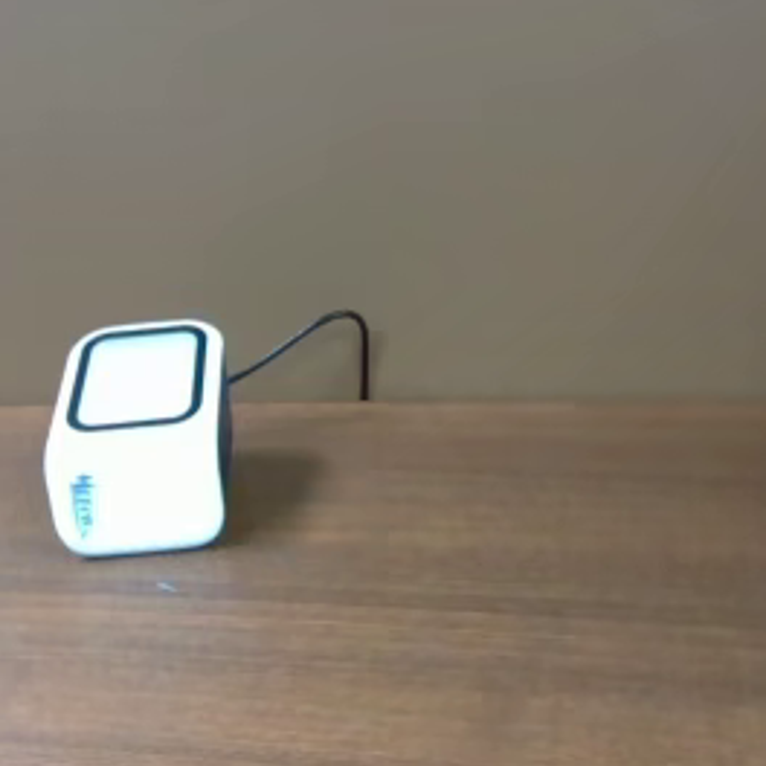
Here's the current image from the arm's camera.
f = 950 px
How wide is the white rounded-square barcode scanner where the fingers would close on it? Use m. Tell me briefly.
0.092 m
